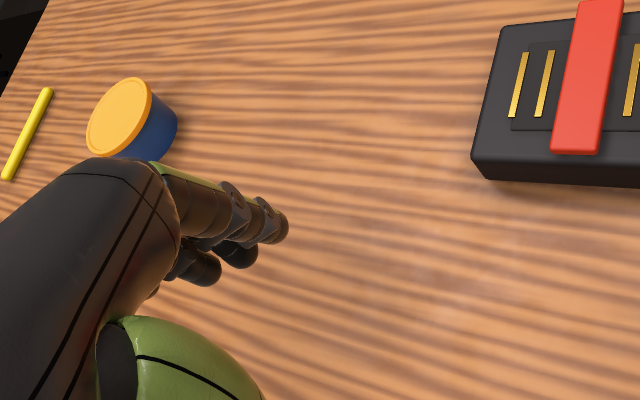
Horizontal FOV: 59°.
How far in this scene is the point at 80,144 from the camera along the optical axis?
0.88 meters

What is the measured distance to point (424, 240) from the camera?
0.49 meters

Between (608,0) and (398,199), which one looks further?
(398,199)

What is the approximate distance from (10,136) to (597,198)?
993 millimetres

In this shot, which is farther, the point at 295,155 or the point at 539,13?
the point at 295,155

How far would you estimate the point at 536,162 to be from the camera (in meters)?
0.42

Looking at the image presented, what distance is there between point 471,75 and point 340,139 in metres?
0.15

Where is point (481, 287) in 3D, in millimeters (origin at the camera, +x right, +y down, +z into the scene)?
(129, 70, 448)

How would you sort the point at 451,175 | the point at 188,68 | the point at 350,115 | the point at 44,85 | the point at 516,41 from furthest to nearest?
the point at 44,85 > the point at 188,68 > the point at 350,115 > the point at 451,175 > the point at 516,41

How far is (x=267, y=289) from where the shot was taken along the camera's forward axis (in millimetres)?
565

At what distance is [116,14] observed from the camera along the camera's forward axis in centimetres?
99.3

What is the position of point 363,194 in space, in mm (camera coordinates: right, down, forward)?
(42, -5, 547)

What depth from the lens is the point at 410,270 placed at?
48.8cm

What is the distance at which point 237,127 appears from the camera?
0.69m

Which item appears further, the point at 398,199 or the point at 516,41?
the point at 398,199

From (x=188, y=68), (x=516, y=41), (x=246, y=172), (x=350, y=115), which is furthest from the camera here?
(x=188, y=68)

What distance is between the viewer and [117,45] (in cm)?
94.5

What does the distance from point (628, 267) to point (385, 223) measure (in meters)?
0.20

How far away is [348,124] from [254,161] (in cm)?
12.5

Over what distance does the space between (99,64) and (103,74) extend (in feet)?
0.11

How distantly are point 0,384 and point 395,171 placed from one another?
18.96 inches

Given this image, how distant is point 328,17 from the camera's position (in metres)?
0.68

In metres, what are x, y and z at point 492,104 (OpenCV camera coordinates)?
(0.140, -0.077, 0.456)
